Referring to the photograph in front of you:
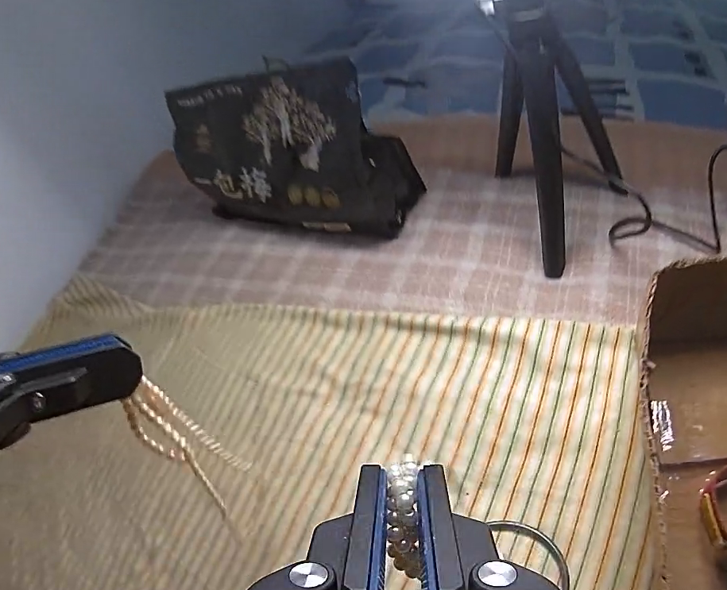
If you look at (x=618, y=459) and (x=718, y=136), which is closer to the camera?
(x=618, y=459)

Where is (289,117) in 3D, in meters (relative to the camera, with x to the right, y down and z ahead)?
(-0.058, -0.137, 0.359)

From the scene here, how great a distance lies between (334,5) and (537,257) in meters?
0.907

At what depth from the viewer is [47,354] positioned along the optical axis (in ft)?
0.462

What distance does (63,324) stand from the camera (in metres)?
0.465

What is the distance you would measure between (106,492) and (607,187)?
462 mm

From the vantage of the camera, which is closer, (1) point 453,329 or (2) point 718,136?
(1) point 453,329

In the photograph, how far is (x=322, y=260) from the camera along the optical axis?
1.302ft

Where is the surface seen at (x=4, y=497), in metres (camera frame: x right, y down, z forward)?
(-0.346, 0.175, 0.341)

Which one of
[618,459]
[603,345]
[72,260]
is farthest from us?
[72,260]

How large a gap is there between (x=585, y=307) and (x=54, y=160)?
59.2 cm

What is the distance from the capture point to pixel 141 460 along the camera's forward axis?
0.318 meters

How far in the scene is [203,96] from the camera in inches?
15.81

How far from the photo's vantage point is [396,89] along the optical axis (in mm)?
607

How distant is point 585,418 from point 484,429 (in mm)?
57

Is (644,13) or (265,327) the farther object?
(644,13)

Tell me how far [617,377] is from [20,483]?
0.489 meters

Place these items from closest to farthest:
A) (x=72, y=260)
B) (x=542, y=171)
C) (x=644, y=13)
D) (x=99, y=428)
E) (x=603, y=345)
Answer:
(x=603, y=345) → (x=542, y=171) → (x=99, y=428) → (x=72, y=260) → (x=644, y=13)

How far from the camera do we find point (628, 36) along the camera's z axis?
59.3 cm

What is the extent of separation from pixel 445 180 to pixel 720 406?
11.51 inches

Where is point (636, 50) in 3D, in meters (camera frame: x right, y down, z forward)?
(0.375, -0.364, 0.558)

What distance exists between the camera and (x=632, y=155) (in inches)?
14.85

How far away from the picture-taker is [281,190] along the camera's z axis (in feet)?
1.323
